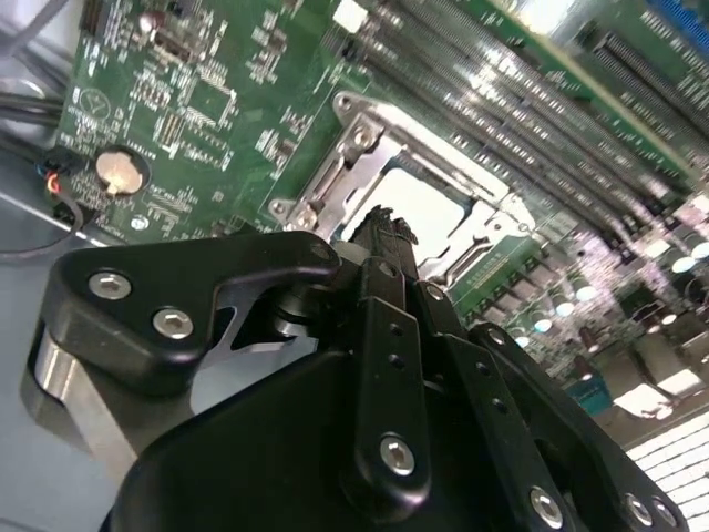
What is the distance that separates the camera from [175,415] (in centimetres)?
6.8

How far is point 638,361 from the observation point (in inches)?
8.56

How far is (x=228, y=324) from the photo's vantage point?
0.093m

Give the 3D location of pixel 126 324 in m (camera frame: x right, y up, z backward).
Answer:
(-0.034, -0.009, -0.066)

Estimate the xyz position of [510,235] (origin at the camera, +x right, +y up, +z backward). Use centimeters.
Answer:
(7.1, 1.3, -19.6)

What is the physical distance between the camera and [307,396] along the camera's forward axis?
0.074 m

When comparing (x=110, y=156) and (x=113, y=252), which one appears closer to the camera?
(x=113, y=252)

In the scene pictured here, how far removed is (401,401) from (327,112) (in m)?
0.130

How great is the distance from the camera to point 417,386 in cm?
7.9

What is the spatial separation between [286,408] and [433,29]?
5.34 inches

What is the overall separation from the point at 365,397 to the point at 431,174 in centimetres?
12.7

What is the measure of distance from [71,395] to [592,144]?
18.3 centimetres

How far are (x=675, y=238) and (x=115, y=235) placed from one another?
0.249 m

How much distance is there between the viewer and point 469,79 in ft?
0.519

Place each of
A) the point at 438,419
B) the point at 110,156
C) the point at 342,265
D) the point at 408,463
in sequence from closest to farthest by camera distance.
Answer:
1. the point at 408,463
2. the point at 438,419
3. the point at 342,265
4. the point at 110,156

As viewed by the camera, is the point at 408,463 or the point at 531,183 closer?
the point at 408,463

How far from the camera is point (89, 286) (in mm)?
68

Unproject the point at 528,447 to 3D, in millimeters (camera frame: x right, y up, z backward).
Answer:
(30, -32, -75)

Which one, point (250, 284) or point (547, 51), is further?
point (547, 51)

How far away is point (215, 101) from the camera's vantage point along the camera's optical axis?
0.173 m

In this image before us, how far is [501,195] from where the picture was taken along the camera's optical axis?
18.5 centimetres

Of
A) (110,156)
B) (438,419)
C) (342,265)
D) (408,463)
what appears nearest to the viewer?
(408,463)
